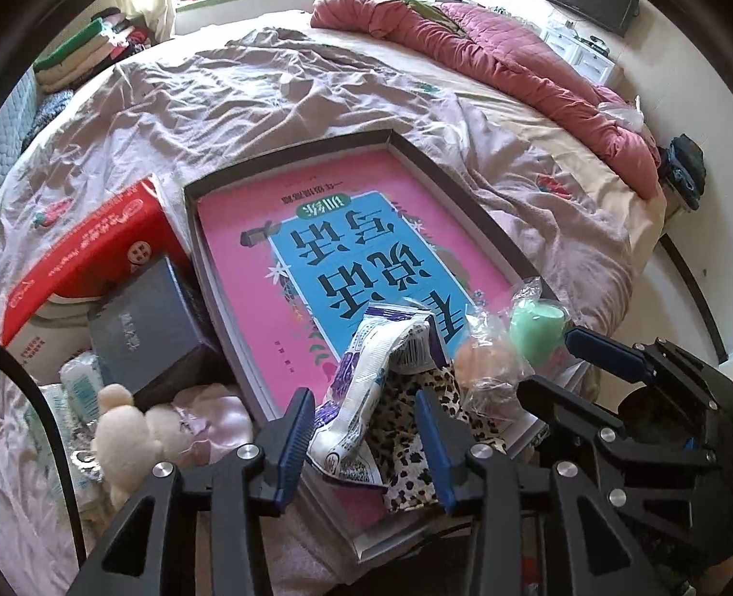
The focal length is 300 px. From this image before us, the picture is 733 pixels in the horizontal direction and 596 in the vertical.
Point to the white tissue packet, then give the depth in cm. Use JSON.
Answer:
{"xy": [366, 392], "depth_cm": 13.5}

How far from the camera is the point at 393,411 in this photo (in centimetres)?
15.9

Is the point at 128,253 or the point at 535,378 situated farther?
the point at 128,253

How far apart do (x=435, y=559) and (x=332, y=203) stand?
307mm

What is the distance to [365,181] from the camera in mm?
275

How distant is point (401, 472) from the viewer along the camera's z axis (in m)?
0.132

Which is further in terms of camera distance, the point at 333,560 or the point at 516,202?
the point at 516,202

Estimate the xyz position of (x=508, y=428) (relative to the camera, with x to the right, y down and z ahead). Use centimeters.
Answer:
(9.7, 8.8, 17.0)

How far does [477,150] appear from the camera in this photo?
1.098 feet

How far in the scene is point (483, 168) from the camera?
1.064 feet

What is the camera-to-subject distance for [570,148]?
452mm

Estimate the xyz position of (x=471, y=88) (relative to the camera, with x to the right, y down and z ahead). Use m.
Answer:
(0.238, -0.488, 0.524)

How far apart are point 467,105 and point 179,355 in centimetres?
51.8

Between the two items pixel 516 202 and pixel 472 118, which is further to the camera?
pixel 472 118

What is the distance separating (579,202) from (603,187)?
168 mm

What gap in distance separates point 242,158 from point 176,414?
0.838ft

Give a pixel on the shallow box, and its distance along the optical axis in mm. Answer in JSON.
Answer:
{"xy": [338, 255], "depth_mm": 227}

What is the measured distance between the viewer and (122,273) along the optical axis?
0.459ft

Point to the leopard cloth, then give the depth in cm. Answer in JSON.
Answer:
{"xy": [398, 420], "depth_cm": 15.6}

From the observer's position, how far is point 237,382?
0.144 metres
